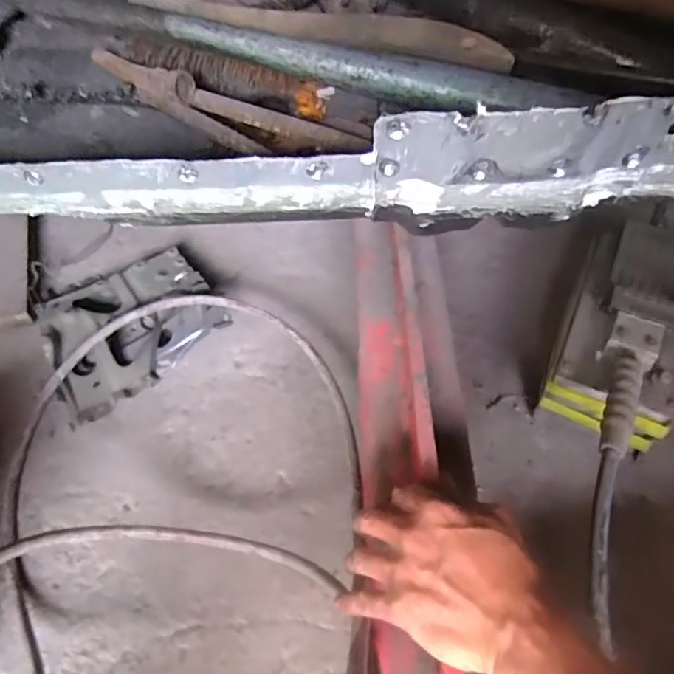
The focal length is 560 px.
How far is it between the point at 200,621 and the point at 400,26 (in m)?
0.601

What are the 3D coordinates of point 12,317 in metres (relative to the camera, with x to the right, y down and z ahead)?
(-0.485, -0.030, 0.822)

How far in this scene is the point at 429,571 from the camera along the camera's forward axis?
386 millimetres

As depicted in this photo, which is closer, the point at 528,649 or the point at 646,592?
the point at 528,649

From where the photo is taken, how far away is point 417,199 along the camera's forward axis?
0.832 feet

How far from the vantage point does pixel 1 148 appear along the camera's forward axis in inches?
11.84

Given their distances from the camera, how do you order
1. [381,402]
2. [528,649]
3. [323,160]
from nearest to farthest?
[323,160] → [528,649] → [381,402]

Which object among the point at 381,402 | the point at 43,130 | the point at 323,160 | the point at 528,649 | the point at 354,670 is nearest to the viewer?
the point at 323,160

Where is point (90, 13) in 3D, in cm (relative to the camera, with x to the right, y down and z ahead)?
(-15.3, -20.0, 33.3)

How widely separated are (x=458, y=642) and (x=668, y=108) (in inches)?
12.58

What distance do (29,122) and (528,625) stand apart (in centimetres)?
41.5

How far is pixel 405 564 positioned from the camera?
15.42 inches

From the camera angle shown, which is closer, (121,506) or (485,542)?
(485,542)

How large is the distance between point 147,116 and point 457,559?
34.4cm

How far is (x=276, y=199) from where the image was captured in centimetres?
25.3

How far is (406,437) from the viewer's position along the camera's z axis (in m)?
0.536

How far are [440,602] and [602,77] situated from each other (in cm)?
32.8

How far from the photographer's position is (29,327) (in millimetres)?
826

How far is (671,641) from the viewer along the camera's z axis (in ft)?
1.972

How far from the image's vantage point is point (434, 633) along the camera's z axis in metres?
0.371

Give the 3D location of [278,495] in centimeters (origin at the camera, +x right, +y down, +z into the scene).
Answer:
(-7.2, 19.3, 69.7)

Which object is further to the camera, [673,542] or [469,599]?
[673,542]

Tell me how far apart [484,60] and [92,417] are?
2.144 ft
